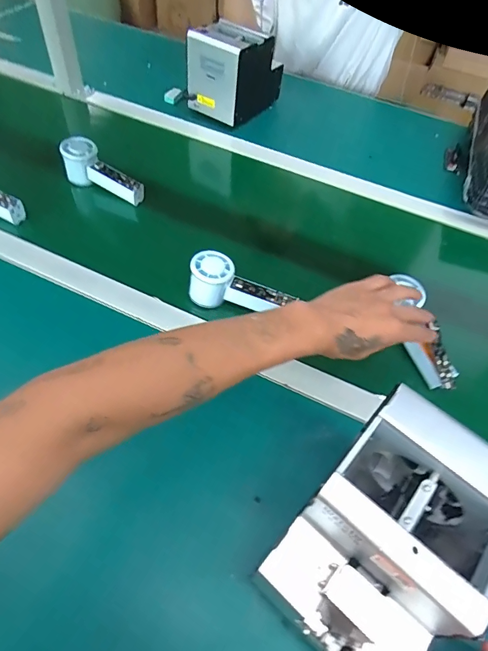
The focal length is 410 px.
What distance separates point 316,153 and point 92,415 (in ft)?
2.44

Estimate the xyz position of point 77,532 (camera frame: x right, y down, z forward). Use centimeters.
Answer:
(-16.9, 21.1, 41.2)

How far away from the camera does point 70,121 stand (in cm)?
92.4

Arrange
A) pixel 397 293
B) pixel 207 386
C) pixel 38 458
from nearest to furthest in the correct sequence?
pixel 38 458, pixel 207 386, pixel 397 293

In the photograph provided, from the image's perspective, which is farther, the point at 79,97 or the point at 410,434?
the point at 79,97

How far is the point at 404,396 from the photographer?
33.5 centimetres

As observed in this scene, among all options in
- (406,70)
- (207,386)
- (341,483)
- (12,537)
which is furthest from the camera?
(406,70)

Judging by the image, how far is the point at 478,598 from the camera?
0.25 meters

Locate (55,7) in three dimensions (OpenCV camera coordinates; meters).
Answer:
(-0.339, -0.571, 0.728)

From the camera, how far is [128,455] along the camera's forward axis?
45.3 centimetres

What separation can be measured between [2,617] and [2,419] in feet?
0.82

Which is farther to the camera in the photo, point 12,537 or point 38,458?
point 12,537

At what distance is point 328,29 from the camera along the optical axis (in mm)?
926

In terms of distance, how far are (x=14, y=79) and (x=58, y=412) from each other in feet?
5.65

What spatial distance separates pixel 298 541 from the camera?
0.33 m

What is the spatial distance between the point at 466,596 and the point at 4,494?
0.28 m

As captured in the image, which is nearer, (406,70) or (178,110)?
(178,110)

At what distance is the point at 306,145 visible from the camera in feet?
2.79

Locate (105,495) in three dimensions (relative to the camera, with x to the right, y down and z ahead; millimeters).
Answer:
(-148, 181, 433)

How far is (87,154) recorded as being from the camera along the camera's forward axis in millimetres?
657

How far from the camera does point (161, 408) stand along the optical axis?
0.31 meters

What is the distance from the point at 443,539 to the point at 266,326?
23.5 cm

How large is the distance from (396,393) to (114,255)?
0.75 metres
